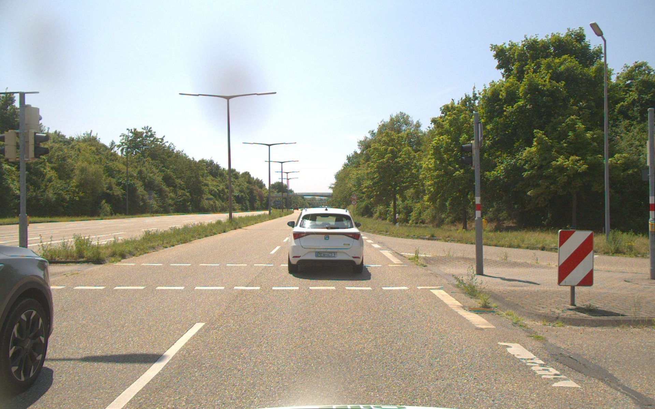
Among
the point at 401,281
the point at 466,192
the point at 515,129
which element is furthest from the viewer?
the point at 466,192

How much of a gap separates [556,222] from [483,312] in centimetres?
2647

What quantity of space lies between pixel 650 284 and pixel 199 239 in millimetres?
17532

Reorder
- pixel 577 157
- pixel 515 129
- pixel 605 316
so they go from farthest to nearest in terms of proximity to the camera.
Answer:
1. pixel 515 129
2. pixel 577 157
3. pixel 605 316

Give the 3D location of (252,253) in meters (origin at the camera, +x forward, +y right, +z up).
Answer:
(17.22, -2.52, -1.57)

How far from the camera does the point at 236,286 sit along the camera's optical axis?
33.8 feet

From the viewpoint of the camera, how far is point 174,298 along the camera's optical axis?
893 centimetres

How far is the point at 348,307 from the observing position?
839 centimetres

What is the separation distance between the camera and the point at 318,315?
25.0 feet

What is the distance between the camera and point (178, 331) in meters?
6.71

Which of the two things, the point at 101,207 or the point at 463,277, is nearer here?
the point at 463,277

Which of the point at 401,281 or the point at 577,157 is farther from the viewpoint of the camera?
the point at 577,157

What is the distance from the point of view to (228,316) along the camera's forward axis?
25.0 ft

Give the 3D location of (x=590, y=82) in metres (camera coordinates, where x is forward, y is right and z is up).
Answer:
(30.42, 14.22, 6.27)

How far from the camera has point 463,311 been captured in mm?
8047

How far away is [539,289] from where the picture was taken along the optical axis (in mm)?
9536

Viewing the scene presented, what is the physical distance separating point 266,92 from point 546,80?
1869 cm

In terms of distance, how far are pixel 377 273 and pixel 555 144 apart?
1910 centimetres

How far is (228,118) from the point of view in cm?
3894

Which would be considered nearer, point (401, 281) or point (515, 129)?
point (401, 281)

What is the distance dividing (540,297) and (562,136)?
22.8 metres

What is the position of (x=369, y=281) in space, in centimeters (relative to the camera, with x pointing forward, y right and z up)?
(1126, 76, -157)

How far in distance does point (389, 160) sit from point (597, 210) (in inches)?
581
